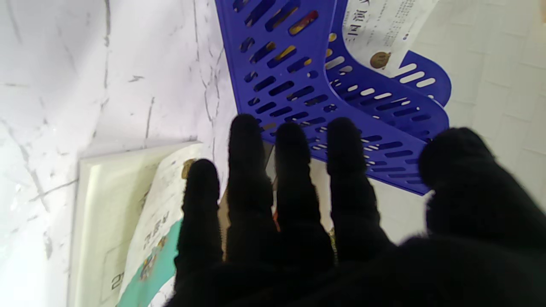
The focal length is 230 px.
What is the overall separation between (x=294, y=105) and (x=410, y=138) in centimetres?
14.0

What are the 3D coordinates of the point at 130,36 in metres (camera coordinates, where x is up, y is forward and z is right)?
(0.093, 0.182, -0.107)

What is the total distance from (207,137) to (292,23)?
0.219 metres

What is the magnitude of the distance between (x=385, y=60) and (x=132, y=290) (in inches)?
17.50

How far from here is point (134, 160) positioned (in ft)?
0.755

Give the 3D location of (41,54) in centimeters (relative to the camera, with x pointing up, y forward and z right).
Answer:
(5.7, 13.0, -12.8)

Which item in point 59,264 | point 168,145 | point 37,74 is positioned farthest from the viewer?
point 168,145

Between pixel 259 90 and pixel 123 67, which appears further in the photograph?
pixel 259 90

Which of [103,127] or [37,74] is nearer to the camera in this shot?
[37,74]

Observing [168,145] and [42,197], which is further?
[168,145]

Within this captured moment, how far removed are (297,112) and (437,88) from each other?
0.631ft

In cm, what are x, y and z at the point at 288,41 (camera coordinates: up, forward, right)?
(11.4, 23.7, 2.3)

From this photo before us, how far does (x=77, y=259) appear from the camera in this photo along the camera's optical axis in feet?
0.664

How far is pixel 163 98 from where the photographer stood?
0.245 m

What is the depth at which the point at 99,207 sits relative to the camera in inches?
8.20

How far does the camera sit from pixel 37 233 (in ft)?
0.526

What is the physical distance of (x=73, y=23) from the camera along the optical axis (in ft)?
0.460

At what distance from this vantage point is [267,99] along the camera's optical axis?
31.6 centimetres

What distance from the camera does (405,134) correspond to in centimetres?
25.6

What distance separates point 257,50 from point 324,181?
0.848ft

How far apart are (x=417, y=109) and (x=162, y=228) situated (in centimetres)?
37.4

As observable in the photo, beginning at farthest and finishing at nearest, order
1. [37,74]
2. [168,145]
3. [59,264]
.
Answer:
1. [168,145]
2. [59,264]
3. [37,74]

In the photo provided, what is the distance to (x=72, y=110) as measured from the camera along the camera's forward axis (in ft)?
0.515
